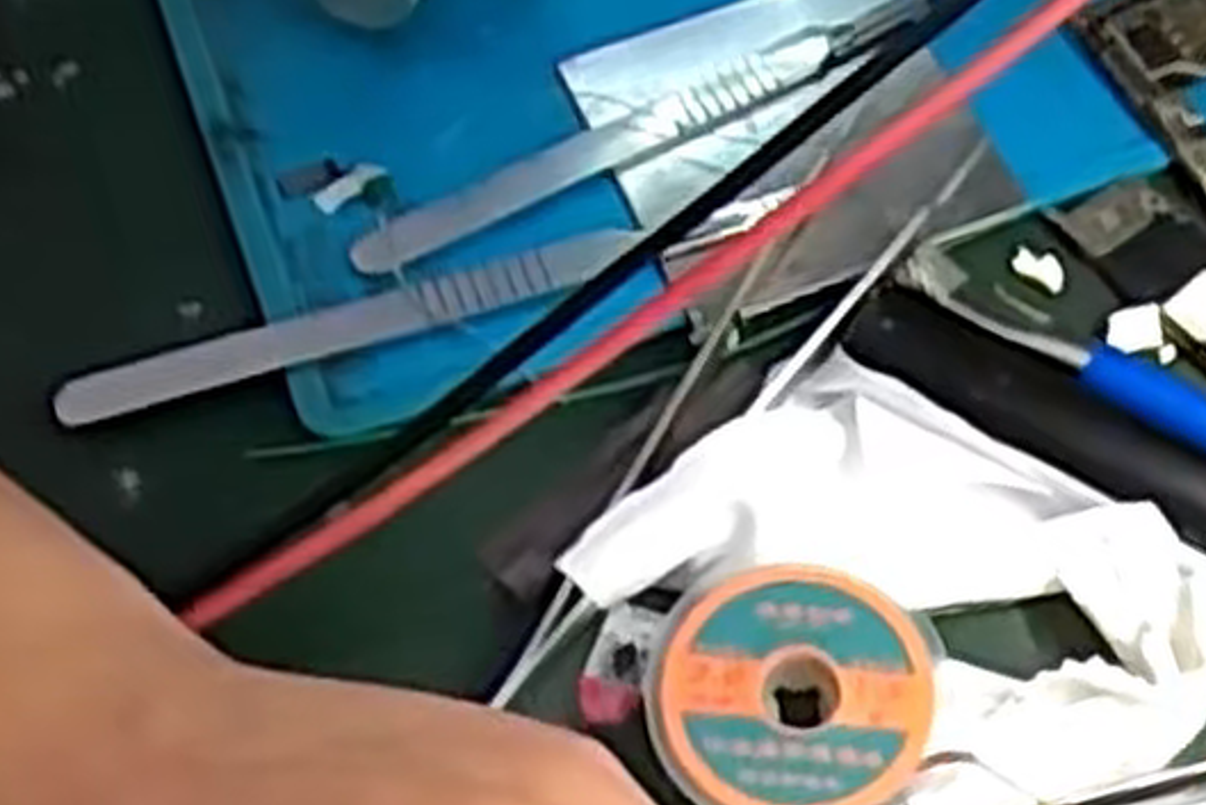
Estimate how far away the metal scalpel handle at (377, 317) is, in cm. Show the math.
Opposite edges: (52, 406), (636, 241)
Real span ≈ 10.5 cm
Span in pixels = √((636 - 52)² + (406 - 241)²) = 607 px
Focal length ≈ 1800 px
Depth = focal length × real span / span in pixels = 1800 × 10.5 / 607 = 31.1 cm
